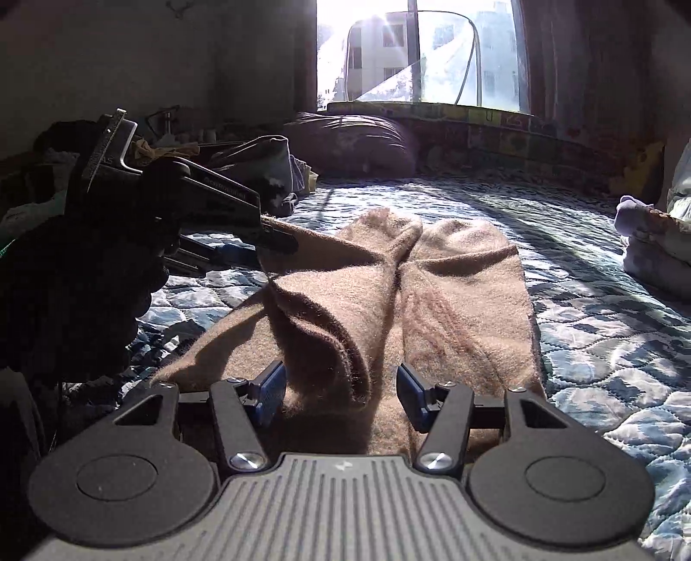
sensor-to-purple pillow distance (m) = 1.263
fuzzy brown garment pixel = (458, 302)
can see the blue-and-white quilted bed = Yes.
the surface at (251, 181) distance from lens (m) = 0.613
